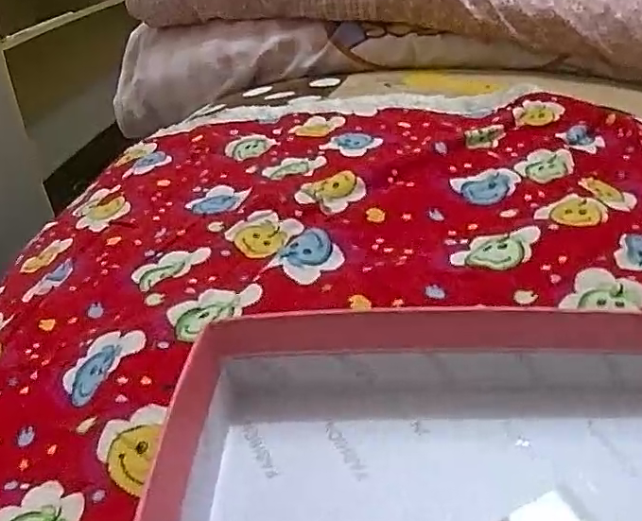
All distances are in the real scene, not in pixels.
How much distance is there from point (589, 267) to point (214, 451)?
16.4 cm

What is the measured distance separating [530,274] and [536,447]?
9.1cm

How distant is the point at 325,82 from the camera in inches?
22.86

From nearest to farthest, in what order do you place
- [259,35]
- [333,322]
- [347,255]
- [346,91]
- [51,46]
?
[333,322] < [347,255] < [346,91] < [259,35] < [51,46]

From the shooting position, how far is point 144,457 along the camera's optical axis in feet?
0.557

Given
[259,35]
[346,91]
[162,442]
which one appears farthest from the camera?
[259,35]

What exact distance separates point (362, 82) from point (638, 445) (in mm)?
480

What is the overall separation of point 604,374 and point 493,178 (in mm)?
170

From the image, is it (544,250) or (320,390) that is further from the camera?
(544,250)

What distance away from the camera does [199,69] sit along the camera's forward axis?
0.631 metres

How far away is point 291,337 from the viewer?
0.553ft

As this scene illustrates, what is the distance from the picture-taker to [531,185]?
0.300 meters

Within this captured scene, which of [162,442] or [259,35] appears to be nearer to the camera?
[162,442]

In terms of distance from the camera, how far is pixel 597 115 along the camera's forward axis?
36.7 cm

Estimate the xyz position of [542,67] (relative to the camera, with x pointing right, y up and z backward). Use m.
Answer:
(0.216, 0.215, -0.560)

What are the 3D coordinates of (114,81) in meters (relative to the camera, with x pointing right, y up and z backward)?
(-0.717, 0.646, -1.859)

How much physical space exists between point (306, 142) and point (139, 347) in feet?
0.713

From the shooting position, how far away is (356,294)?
0.760ft

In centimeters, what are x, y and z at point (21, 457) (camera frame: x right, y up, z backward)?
(-11.5, -6.3, -18.7)

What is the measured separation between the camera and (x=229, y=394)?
0.580ft

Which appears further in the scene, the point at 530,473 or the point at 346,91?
the point at 346,91

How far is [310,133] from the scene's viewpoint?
1.328 ft

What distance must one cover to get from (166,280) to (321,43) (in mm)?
420
